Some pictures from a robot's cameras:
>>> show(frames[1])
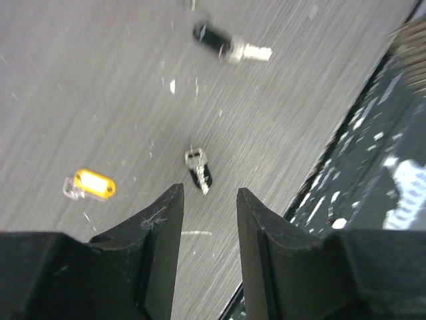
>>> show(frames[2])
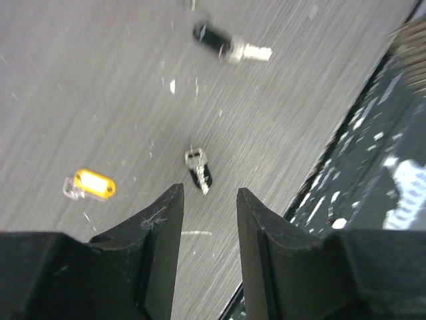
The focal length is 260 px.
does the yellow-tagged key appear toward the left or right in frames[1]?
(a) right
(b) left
b
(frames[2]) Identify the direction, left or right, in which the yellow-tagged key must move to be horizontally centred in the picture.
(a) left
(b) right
b
